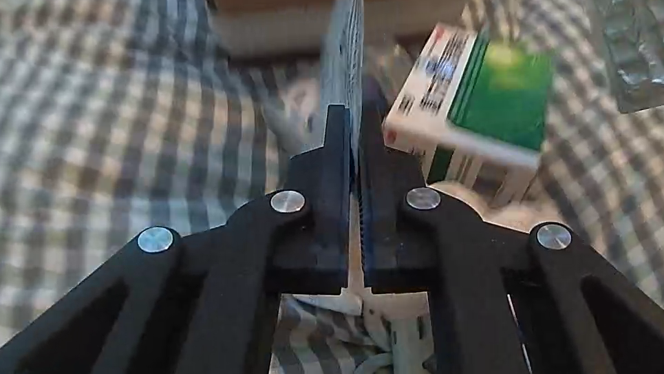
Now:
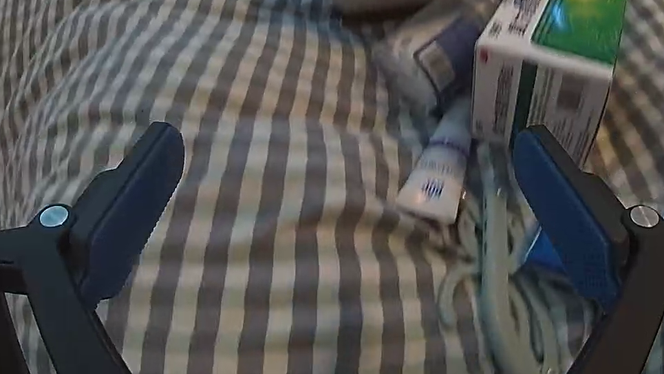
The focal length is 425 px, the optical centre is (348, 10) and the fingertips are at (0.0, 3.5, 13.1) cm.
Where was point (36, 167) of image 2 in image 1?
out of view
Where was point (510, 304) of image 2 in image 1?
out of view
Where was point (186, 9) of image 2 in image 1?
[55, 51]
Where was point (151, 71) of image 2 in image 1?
[14, 139]
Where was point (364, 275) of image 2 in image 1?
out of view
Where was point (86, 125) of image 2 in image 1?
out of view
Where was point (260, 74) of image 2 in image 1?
[135, 139]
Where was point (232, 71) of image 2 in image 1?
[105, 138]
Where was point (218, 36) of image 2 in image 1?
[89, 90]
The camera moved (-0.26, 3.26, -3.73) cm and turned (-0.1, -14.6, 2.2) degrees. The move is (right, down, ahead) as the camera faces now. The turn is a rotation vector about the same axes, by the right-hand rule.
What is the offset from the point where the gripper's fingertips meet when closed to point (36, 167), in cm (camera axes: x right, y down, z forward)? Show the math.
In image 1: out of view, so can't triangulate
Depth by eye ≈ 19.4 cm
Right of the camera ≈ -19.1 cm
Down from the camera ≈ 9.6 cm
Offset = (right, down, depth) - fingertips = (-19.1, 9.6, 19.4) - (0.0, 3.5, 13.1) = (-19.1, 6.1, 6.3) cm
Between the fingers? no
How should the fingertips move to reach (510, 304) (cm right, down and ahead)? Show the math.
In image 1: out of view, so can't triangulate
Depth by eye ≈ 15.9 cm
Right of the camera ≈ 7.9 cm
Down from the camera ≈ 14.3 cm
Offset = (right, down, depth) - fingertips = (7.9, 14.3, 15.9) - (0.0, 3.5, 13.1) = (7.9, 10.8, 2.8) cm
Between the fingers? no
